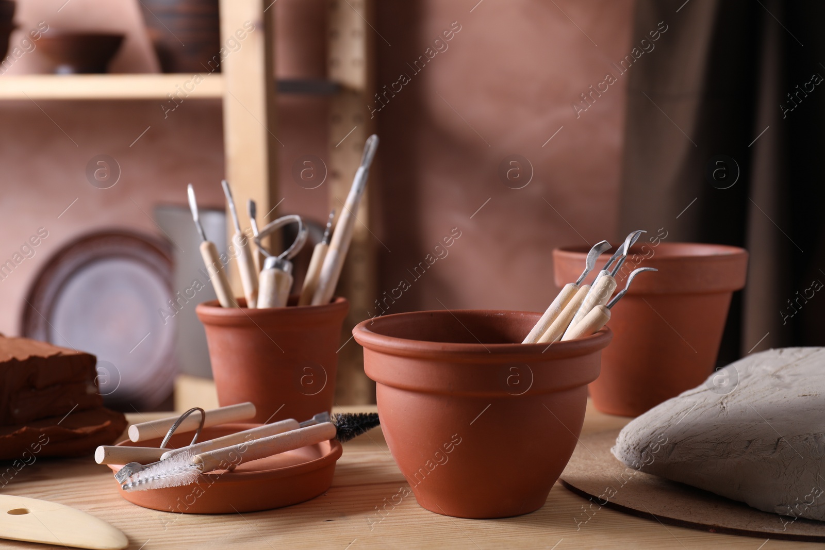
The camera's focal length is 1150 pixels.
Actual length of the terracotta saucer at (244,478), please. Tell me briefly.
The estimate for the length of the terracotta saucer at (244,478) is 120 millimetres.
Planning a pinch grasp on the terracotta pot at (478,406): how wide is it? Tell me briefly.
For the terracotta pot at (478,406), the width is 135 millimetres.
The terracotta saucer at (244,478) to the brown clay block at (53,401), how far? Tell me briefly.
From the terracotta saucer at (244,478) to the brown clay block at (53,401) it is 188 millimetres.
